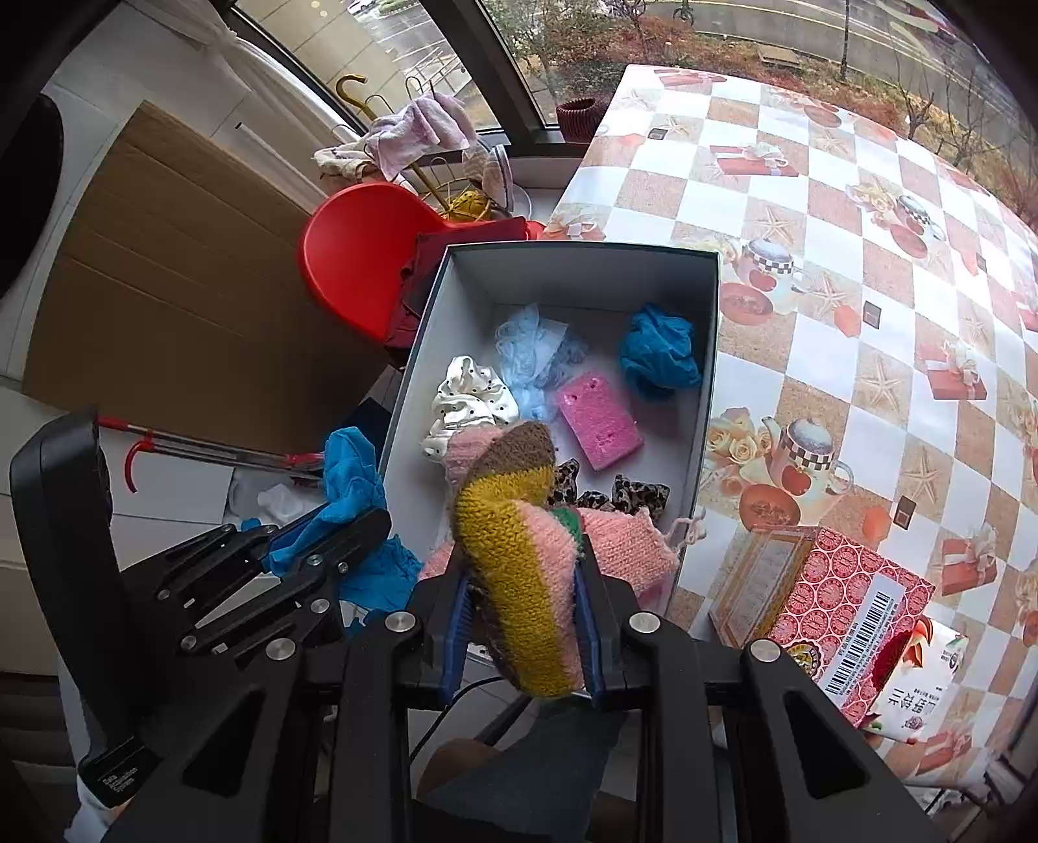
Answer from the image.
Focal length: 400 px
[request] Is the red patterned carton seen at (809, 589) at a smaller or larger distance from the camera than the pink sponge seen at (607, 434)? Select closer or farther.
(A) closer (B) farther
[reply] A
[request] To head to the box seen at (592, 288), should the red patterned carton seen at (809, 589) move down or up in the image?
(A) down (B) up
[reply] B
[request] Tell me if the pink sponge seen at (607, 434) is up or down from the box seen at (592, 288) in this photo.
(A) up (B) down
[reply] B
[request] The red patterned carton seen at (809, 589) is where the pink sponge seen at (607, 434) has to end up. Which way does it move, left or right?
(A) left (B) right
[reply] B
